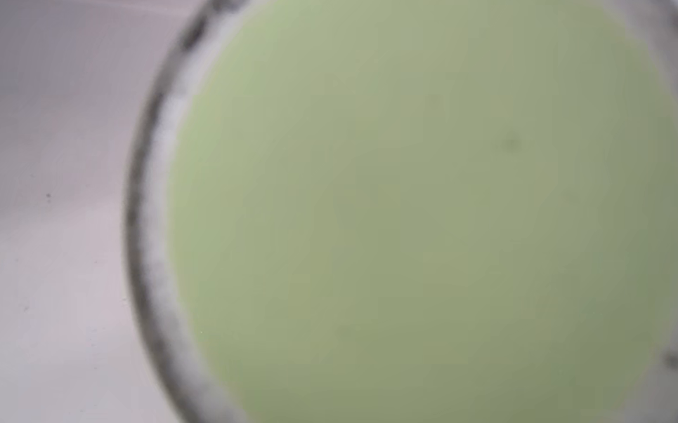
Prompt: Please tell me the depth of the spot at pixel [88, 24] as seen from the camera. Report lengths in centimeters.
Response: 23.2

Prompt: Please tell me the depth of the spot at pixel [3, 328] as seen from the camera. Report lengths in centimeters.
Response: 19.1

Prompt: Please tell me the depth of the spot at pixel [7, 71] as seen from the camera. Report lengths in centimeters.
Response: 20.5

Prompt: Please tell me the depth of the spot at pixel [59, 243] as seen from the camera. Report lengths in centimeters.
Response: 20.9

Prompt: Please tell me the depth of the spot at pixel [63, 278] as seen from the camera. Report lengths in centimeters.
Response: 20.9

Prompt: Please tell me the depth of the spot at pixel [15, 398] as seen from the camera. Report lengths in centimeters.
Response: 19.0

